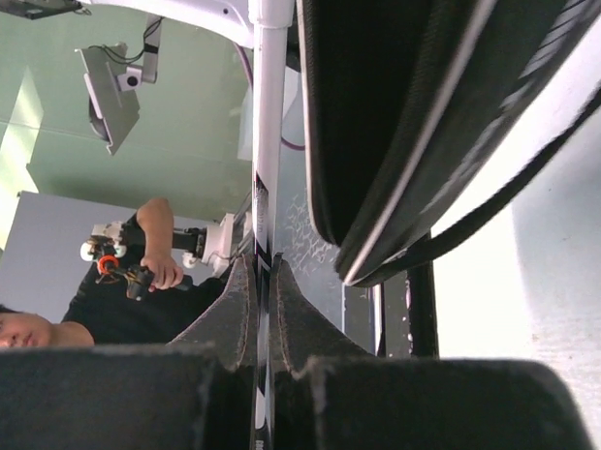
Along the viewing direction, how far away is the surface at x=232, y=356? Roughly is fine.
Around 71 millimeters.

Roughly how far is the surface at x=471, y=259 from the surface at x=25, y=40 in the actual scene? Roughly is fine.
Around 1536 millimeters.

Roughly how far is the surface at x=495, y=237 from the surface at x=99, y=326 in the actual scene? Roughly is fine.
Around 958 millimeters.

I'd like the distance from the camera to the surface at x=232, y=255. Roughly is fine.
Around 1101 millimeters.

Tell which is farther away: the surface at x=64, y=252 or the surface at x=25, y=40.
The surface at x=64, y=252.

What's the camera depth reading for the surface at x=99, y=326? Roughly is fine.
Around 982 millimeters.

Find the distance between the surface at x=64, y=252 and the surface at x=232, y=356. Roughly is fine.
Around 2134 millimeters.

